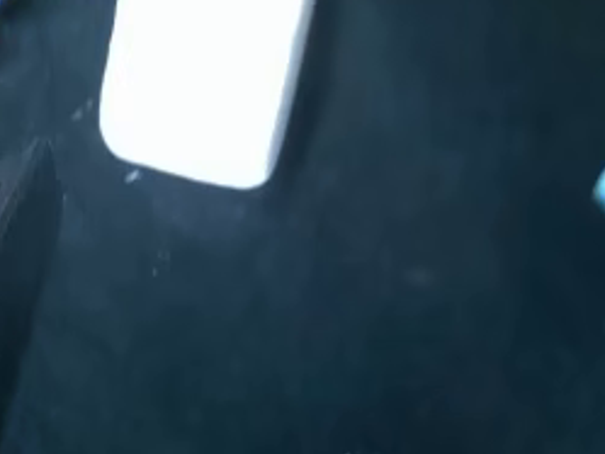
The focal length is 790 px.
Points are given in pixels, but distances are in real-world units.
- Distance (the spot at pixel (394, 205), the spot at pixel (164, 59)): 9 centimetres
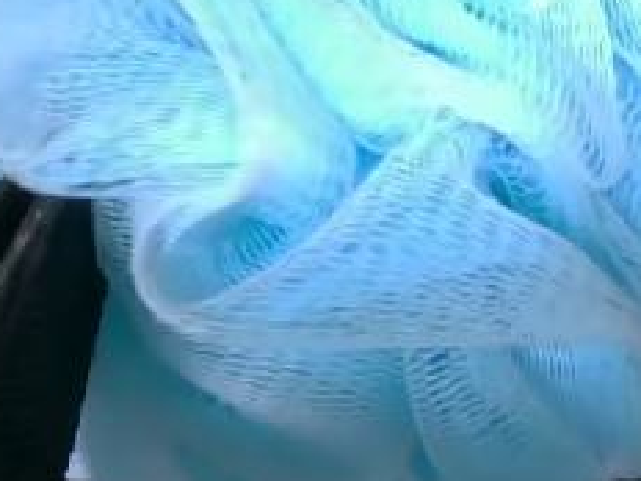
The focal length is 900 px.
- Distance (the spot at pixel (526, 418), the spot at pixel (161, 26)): 6 centimetres
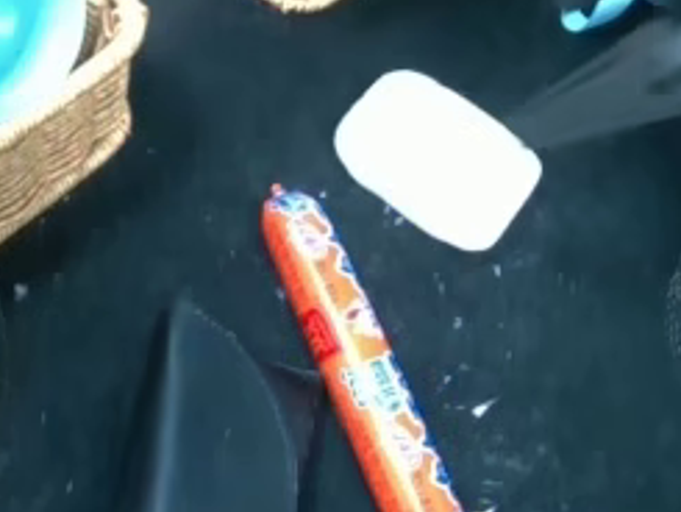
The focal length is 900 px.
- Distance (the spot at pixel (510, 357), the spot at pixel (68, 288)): 19 centimetres
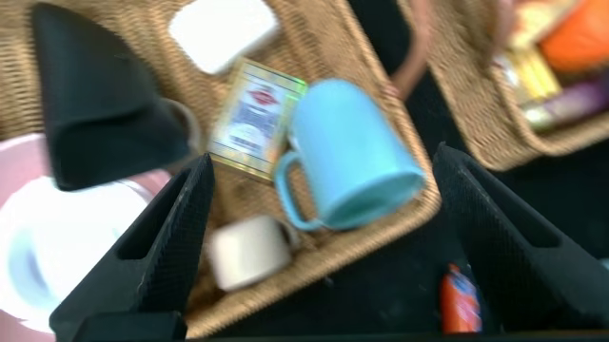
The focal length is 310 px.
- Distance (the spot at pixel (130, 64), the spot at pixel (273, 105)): 11 centimetres
